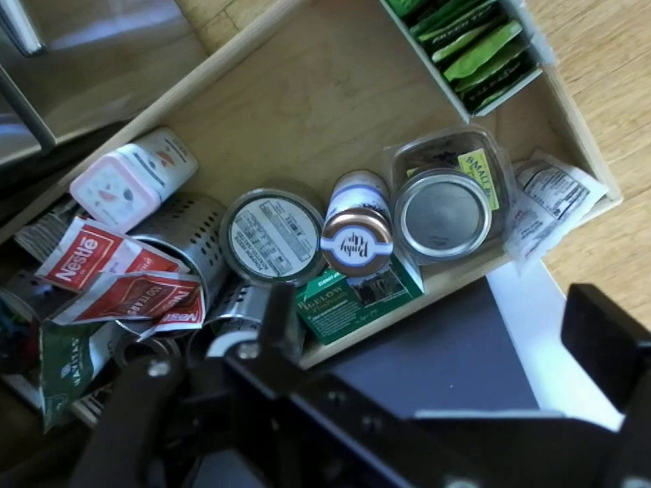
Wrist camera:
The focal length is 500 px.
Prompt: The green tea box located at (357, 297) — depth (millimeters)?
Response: 534 millimeters

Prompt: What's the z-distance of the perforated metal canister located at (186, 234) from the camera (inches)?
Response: 19.7 inches

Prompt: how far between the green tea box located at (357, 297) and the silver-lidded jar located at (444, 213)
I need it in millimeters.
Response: 142 millimeters

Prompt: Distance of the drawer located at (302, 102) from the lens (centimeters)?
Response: 54.0 centimeters

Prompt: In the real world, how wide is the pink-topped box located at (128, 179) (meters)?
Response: 0.063 meters

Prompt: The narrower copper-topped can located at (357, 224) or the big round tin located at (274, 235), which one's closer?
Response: The narrower copper-topped can

